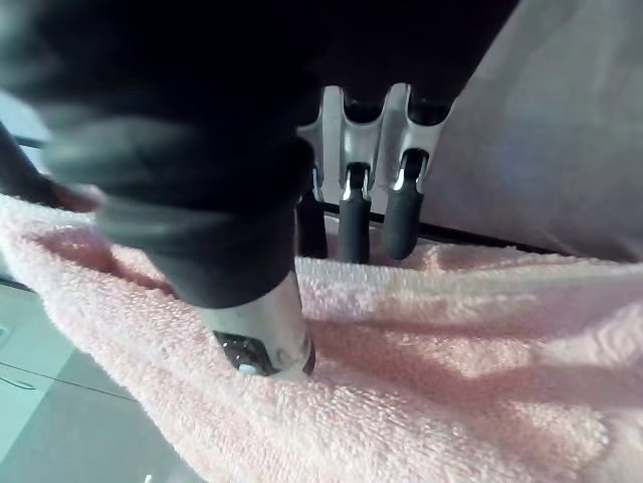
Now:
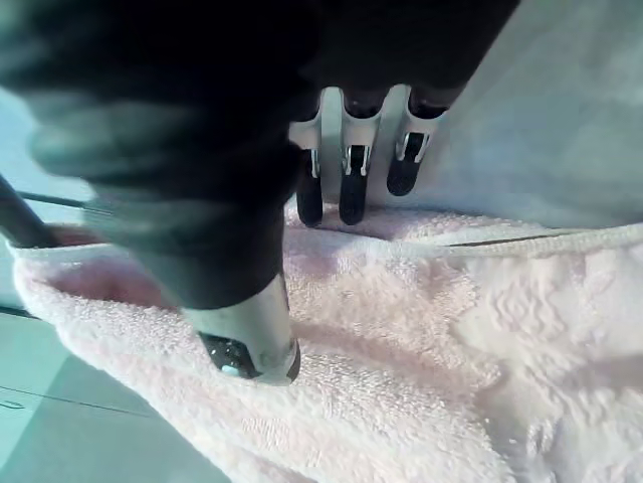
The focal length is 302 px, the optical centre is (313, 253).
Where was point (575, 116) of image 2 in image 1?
out of view
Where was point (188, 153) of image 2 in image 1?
on the gripper
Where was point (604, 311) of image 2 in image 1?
out of view
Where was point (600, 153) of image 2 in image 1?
out of view
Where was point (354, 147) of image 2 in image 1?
moved
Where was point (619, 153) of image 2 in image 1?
out of view
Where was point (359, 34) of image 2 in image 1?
on the gripper
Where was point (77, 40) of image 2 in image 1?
on the gripper
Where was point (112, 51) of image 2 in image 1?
on the gripper
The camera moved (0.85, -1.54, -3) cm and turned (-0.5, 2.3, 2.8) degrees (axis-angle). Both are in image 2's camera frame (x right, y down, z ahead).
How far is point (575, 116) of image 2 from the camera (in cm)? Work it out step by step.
Match in image 1: out of view, so can't triangulate
Depth by eye ≈ 11.7 cm
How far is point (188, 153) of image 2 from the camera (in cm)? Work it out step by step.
Match in image 1: it moves with the camera, so can't triangulate
Depth by eye ≈ 4.5 cm
